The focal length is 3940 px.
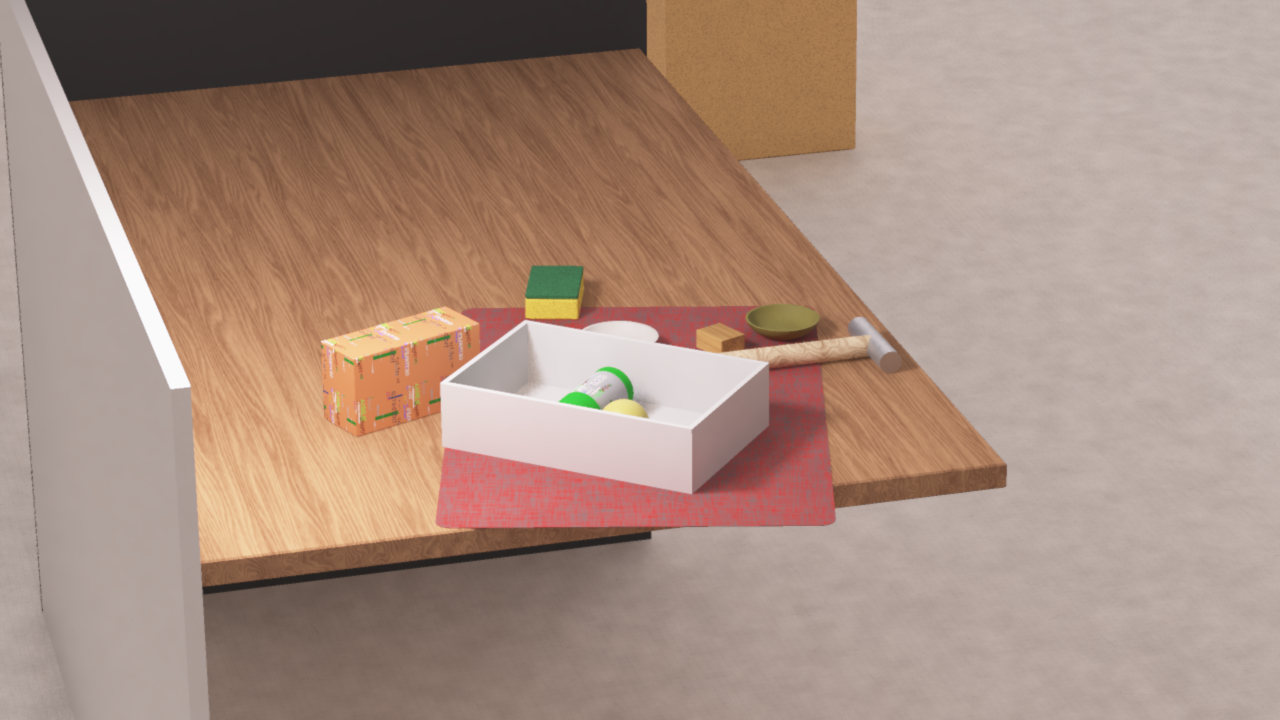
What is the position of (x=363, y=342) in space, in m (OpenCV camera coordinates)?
(-0.303, -0.019, 4.322)

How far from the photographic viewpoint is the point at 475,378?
170.13 inches

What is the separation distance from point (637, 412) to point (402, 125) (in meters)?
1.15

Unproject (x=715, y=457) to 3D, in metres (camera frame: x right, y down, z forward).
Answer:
(0.081, 0.104, 4.208)

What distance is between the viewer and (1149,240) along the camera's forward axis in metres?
7.00

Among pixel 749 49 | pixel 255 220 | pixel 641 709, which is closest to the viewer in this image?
pixel 255 220

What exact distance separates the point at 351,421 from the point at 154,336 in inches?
12.82

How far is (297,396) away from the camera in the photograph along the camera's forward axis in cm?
442.2

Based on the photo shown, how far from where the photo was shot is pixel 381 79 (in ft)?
17.90

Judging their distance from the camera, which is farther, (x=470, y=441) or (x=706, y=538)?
(x=706, y=538)

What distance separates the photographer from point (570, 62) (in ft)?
18.10

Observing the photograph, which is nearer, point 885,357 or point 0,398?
point 885,357

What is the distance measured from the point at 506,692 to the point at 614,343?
1155mm

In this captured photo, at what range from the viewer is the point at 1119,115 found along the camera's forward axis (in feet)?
25.04

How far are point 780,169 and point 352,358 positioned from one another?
3.16 metres

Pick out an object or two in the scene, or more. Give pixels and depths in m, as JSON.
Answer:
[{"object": "bowl", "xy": [782, 321], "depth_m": 4.601}, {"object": "block", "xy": [720, 339], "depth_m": 4.508}]

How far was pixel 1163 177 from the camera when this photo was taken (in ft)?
23.97

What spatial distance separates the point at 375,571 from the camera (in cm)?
576.9
